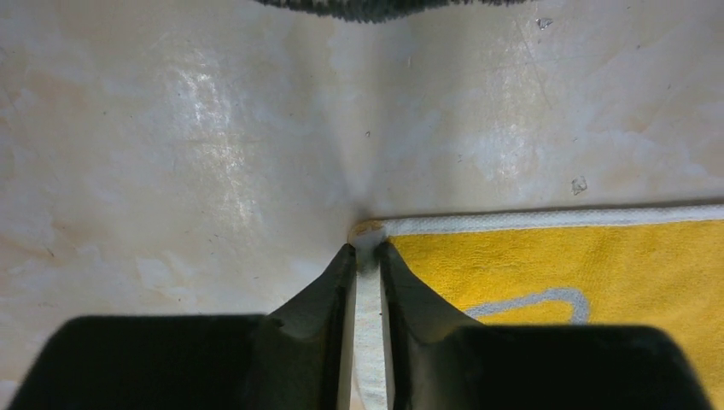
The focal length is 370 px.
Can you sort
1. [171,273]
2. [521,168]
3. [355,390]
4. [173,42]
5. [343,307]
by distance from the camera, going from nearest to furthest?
[343,307], [173,42], [521,168], [171,273], [355,390]

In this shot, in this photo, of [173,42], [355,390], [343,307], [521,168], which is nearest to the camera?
[343,307]

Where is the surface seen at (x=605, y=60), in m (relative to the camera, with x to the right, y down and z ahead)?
(0.078, -0.047, 0.119)

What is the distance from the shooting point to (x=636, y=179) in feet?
0.46

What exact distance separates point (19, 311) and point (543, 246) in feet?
0.77

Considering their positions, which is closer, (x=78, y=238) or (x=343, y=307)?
(x=343, y=307)

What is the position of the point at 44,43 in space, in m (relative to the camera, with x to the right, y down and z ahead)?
(-0.099, -0.049, 0.112)

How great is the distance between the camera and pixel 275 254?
154 mm

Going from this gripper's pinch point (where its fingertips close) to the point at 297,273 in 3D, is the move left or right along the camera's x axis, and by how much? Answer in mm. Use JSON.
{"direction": "left", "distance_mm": 31}

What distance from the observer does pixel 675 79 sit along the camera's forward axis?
0.12 meters

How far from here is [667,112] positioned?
12.9cm

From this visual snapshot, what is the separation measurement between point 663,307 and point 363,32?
7.29 inches

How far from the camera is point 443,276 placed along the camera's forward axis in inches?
6.34

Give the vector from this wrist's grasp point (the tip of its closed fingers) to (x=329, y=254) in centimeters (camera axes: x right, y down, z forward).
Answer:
(-1.6, 0.1, 0.6)

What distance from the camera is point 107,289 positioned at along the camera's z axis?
0.530 ft

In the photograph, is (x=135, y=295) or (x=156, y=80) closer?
(x=156, y=80)

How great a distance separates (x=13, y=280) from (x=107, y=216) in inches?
2.35

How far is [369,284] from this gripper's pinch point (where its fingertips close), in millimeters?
19

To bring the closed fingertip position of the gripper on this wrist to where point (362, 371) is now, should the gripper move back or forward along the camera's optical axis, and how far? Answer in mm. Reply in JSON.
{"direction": "forward", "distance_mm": 41}

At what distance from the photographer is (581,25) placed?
0.11m

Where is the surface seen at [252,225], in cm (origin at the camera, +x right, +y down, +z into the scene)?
(-4.6, 0.8, 14.7)

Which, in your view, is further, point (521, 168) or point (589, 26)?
point (521, 168)

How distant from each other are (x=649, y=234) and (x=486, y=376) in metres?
0.16

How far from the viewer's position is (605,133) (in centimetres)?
13.2

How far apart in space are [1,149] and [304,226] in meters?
0.11

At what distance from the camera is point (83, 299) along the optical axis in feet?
0.54

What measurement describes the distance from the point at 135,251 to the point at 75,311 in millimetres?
51
